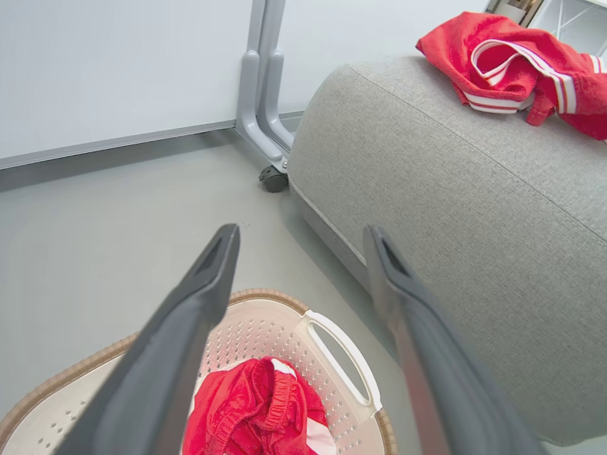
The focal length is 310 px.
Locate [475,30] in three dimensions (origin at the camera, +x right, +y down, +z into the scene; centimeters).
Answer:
(21.5, -24.5, 37.7)

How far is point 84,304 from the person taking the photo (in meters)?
0.429

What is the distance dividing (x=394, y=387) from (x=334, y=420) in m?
0.152

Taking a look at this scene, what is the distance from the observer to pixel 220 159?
72.6 cm

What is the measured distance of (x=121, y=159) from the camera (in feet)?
2.112

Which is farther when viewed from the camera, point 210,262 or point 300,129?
point 300,129

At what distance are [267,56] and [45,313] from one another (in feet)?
2.029

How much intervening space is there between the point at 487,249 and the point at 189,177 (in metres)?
0.566

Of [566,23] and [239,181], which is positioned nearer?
[239,181]

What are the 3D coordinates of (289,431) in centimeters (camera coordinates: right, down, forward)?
(-1.4, 21.0, 32.0)

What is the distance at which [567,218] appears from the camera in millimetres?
291

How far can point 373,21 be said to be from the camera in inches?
31.23

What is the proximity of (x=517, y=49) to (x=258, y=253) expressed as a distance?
0.466 metres

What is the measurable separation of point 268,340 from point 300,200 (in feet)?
0.833

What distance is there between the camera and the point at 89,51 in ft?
1.459

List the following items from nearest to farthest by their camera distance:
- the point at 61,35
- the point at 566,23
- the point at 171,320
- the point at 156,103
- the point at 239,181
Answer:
the point at 171,320 → the point at 61,35 → the point at 156,103 → the point at 239,181 → the point at 566,23

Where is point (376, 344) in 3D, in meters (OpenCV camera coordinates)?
(0.118, 0.189, 0.510)

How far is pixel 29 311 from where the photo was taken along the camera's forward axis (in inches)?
15.81

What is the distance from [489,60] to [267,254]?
433 millimetres

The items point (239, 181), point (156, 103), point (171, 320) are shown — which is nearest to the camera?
point (171, 320)

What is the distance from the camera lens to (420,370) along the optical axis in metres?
0.068

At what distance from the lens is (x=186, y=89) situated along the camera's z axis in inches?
23.37

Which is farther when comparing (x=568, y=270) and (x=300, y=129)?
(x=300, y=129)
